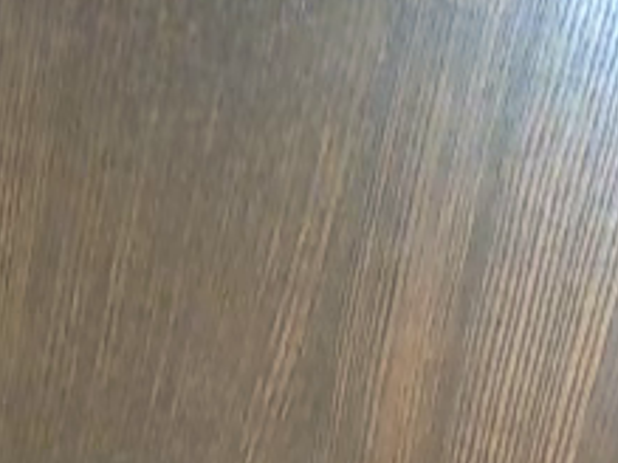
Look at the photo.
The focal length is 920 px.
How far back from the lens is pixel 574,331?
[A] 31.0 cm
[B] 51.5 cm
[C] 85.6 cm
A
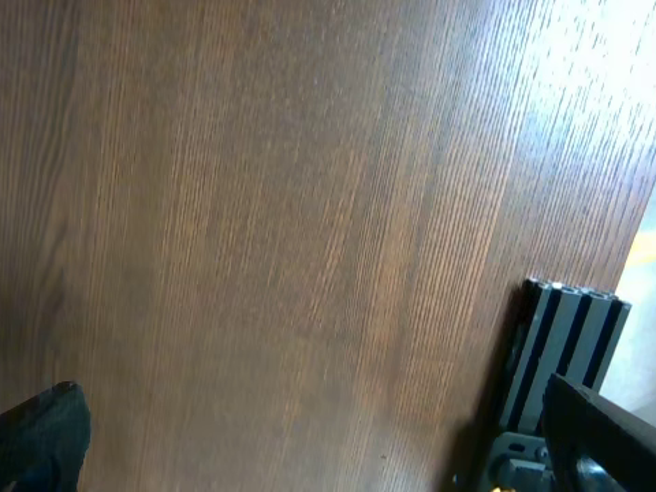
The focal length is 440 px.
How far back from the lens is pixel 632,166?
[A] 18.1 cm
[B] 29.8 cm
B
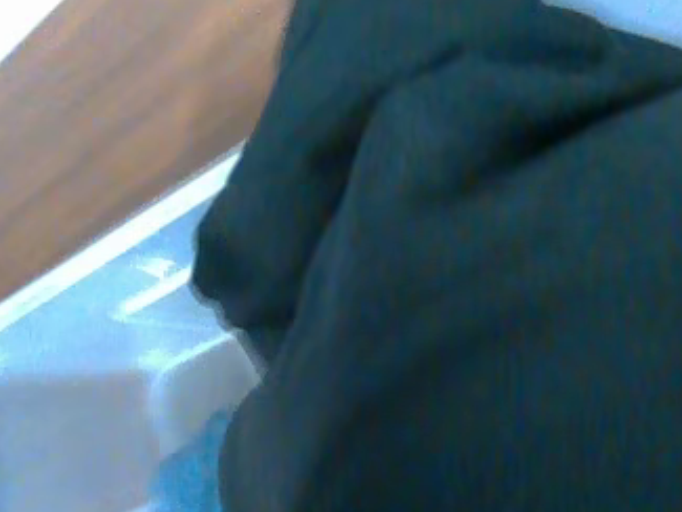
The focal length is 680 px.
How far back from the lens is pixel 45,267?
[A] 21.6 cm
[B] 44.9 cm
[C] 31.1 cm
B
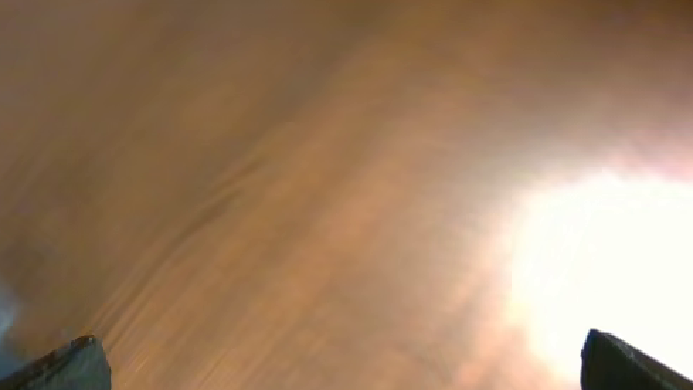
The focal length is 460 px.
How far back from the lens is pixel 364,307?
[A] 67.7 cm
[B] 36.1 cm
B
